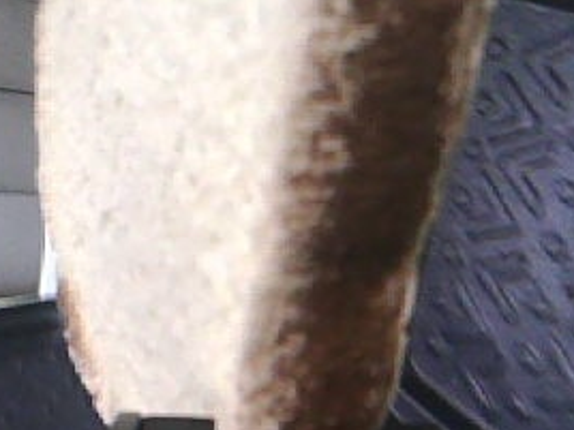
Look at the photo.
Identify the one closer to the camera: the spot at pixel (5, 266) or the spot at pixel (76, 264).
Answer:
spot at pixel (76, 264)
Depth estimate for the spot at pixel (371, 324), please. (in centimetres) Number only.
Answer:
9.4
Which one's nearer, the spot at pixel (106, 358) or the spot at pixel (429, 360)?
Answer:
spot at pixel (106, 358)
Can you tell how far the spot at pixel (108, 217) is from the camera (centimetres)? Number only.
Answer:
14.6
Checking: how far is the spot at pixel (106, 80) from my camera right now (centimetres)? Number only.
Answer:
14.5
